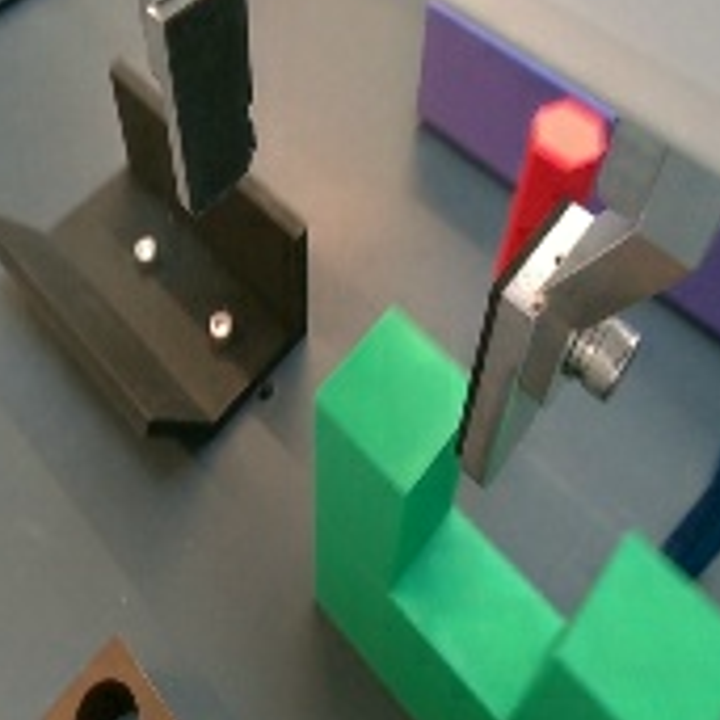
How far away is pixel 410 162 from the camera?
35.3cm

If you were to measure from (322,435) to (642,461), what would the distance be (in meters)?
0.17

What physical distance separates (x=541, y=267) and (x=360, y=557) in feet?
0.33

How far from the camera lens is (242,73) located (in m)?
0.15

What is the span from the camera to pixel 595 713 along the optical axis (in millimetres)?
137

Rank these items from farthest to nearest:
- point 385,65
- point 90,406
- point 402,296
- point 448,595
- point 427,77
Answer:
point 385,65 > point 427,77 > point 402,296 > point 90,406 > point 448,595

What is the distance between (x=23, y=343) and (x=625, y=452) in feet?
0.87

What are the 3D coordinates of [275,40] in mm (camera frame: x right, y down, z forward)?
(-50, -141, 396)

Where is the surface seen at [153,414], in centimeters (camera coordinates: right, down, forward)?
(-7.5, 1.5, 23.3)

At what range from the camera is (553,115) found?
8.44 inches

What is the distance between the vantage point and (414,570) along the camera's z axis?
0.630ft

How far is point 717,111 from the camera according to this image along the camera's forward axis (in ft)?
0.22

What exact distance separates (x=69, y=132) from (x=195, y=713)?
0.819ft

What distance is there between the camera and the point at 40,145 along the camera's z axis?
1.139 feet

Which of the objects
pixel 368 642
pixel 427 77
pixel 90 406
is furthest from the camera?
pixel 427 77

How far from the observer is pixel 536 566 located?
9.98 inches

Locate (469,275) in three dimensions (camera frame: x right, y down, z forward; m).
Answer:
(0.051, -0.029, 0.319)

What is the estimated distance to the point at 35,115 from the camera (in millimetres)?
357

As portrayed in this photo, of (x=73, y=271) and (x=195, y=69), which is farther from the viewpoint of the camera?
(x=73, y=271)

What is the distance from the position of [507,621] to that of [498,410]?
7.9 cm

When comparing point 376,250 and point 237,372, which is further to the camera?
point 376,250

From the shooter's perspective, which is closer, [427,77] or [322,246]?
[322,246]

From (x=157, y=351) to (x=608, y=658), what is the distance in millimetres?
207
